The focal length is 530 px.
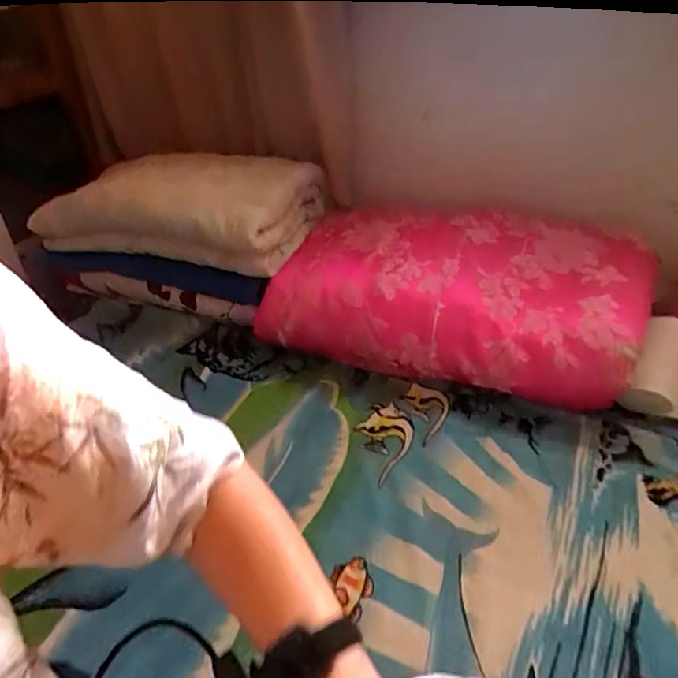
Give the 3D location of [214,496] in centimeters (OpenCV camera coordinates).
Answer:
(-8.6, 10.9, 36.9)

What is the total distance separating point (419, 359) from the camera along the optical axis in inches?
30.88

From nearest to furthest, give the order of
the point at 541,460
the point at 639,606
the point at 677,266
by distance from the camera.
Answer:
the point at 639,606, the point at 541,460, the point at 677,266

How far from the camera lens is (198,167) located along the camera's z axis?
0.974 metres

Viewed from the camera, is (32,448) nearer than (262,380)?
Yes

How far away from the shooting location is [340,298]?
83.6 centimetres

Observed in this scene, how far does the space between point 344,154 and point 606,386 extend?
0.578 meters

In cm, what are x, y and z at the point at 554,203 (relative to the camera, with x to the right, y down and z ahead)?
(38.6, -24.2, 95.6)

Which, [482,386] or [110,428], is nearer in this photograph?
[110,428]

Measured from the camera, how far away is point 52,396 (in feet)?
0.862

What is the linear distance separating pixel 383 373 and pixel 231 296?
302mm

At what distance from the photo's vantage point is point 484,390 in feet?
2.547

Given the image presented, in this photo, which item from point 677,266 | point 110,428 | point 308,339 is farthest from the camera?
point 677,266

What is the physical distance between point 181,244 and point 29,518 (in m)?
0.685

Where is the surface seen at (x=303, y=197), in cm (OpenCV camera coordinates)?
(-6.4, -25.4, 95.6)

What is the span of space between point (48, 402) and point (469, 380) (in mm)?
610

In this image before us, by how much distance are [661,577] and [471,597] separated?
0.669 feet

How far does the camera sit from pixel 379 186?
1050 millimetres

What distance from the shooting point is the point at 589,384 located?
0.717 m

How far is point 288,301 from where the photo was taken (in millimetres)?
855

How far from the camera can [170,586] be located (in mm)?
611

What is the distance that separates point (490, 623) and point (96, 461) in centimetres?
45.6

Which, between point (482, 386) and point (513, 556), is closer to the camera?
point (513, 556)
